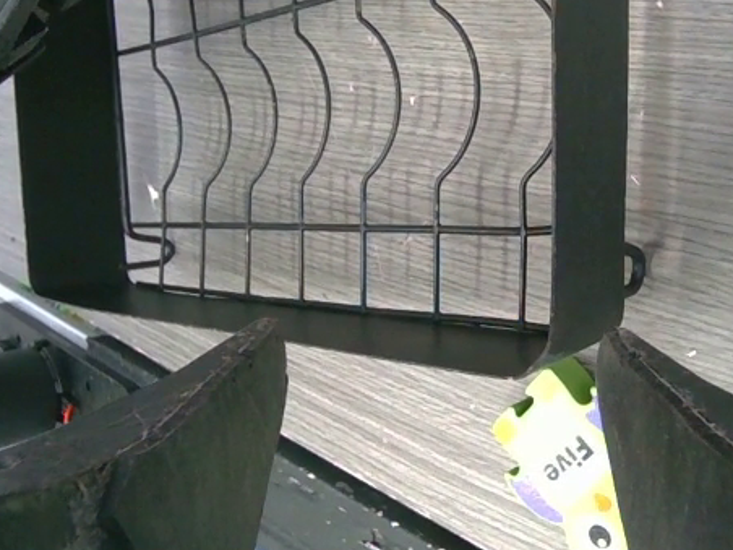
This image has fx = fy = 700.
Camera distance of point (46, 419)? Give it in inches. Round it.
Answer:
Depth: 19in.
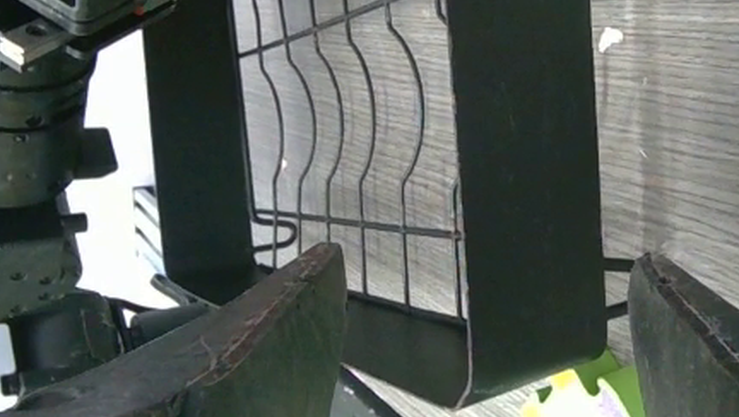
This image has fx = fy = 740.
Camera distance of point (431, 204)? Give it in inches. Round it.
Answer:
Depth: 13in.
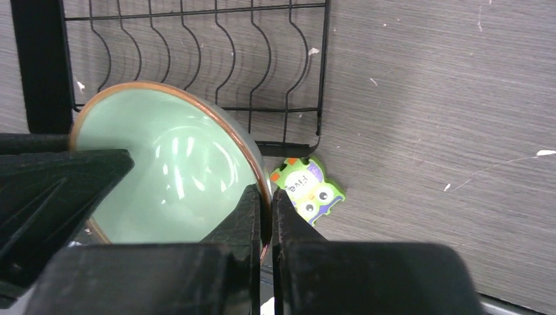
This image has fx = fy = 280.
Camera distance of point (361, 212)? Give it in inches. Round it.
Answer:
Depth: 12in.
